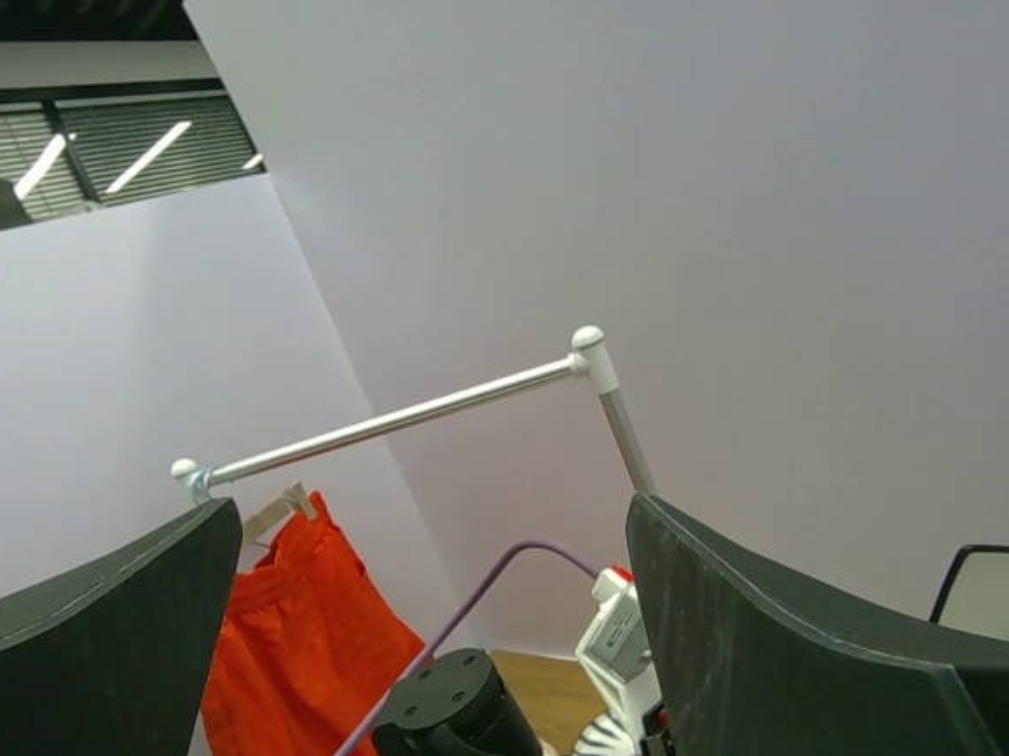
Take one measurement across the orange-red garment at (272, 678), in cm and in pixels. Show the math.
True span ≈ 30.3 cm
Opposite edges: (211, 746), (366, 576)
Span in the image = √((366 - 211)² + (746 - 576)²) = 230 px
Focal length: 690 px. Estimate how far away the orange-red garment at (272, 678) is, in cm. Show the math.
Distance = focal length × true span / span in the image = 690 × 30.3 / 230 = 90.9 cm
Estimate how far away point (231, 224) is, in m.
1.08
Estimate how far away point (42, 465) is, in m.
0.84
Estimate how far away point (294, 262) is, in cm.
115.5
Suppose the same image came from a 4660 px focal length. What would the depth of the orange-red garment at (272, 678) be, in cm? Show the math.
Distance = focal length × true span / span in the image = 4660 × 30.3 / 230 = 613.9 cm
